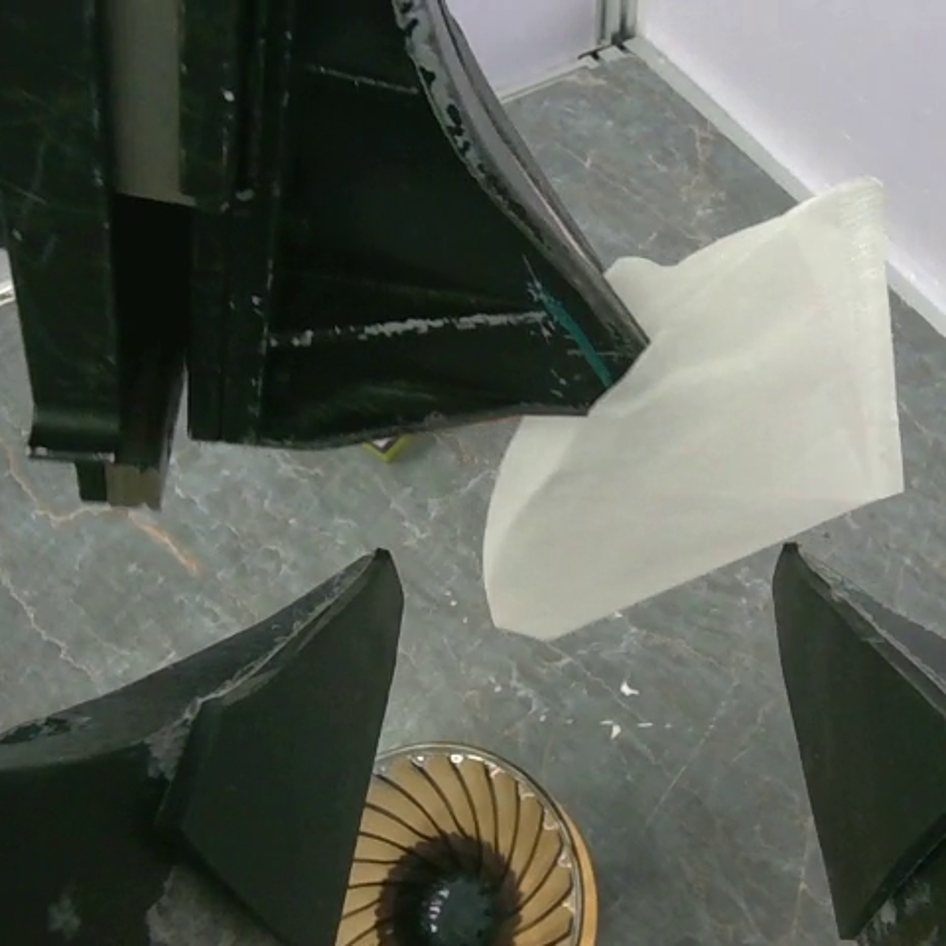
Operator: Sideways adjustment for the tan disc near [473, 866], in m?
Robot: left: 0.049 metres
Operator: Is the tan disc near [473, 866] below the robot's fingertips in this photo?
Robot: yes
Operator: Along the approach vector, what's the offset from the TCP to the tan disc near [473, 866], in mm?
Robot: approx. 16 millimetres
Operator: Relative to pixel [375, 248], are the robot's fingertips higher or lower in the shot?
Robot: lower
